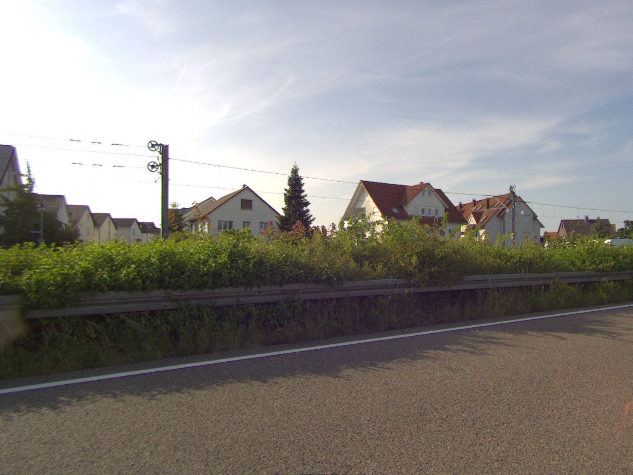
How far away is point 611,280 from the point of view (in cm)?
1177

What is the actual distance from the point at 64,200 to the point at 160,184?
60.0 meters

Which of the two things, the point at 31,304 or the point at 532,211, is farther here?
the point at 532,211

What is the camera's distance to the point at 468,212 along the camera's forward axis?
2772 inches

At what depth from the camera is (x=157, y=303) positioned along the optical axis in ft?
18.4

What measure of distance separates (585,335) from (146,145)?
69.1ft

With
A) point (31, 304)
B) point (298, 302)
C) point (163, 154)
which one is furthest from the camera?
point (163, 154)

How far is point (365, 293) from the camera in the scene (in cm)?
742

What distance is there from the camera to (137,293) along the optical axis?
5.46 metres

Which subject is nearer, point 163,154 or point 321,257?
point 321,257

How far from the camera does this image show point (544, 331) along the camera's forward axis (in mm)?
6455

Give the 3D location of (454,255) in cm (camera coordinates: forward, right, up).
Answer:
(830, 297, -36)

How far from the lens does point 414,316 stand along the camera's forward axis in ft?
23.9

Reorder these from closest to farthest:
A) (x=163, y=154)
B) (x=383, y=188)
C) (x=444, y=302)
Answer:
(x=444, y=302) → (x=163, y=154) → (x=383, y=188)

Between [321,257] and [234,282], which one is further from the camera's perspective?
[321,257]

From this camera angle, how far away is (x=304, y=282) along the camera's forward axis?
6.64m

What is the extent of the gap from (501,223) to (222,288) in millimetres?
67507

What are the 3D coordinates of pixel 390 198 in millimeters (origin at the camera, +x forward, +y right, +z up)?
(54586, 10470, 5305)

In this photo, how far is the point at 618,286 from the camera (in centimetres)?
1105

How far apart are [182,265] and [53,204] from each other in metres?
71.4

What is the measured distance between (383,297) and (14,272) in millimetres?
5621

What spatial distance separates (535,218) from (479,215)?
369 inches

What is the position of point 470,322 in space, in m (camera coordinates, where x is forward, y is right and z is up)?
(7.16, 2.87, -1.51)
